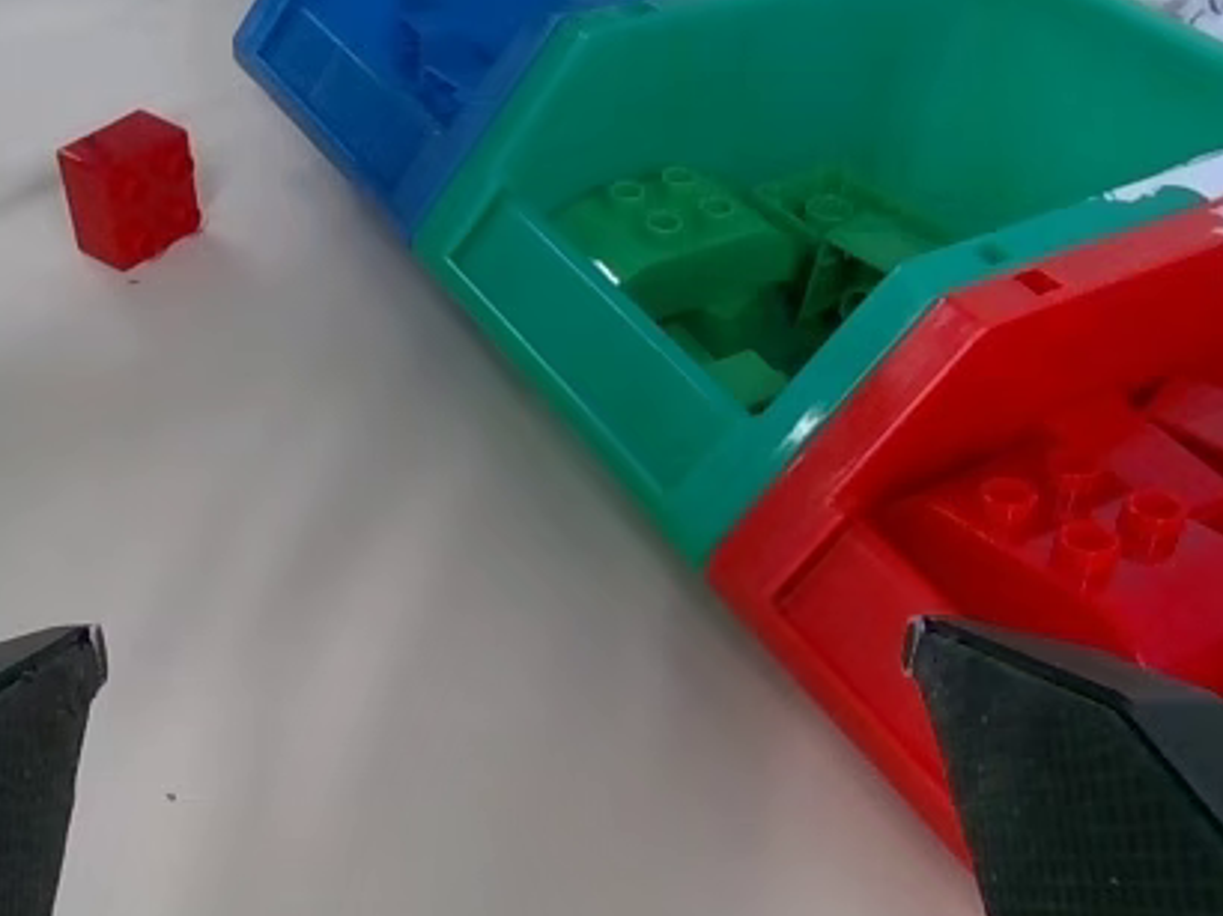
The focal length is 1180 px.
<question>Sweeping across the picture rightward, which of the green block @ x=959, y=88 or the red block @ x=129, y=171 gets touched last?</question>
<answer>The green block</answer>
<question>If the arms must not cross, with one working from the image's left and the other from its right, which object goes to the right arm, the red block @ x=129, y=171 or the green block @ x=959, y=88?</question>
<answer>The green block</answer>
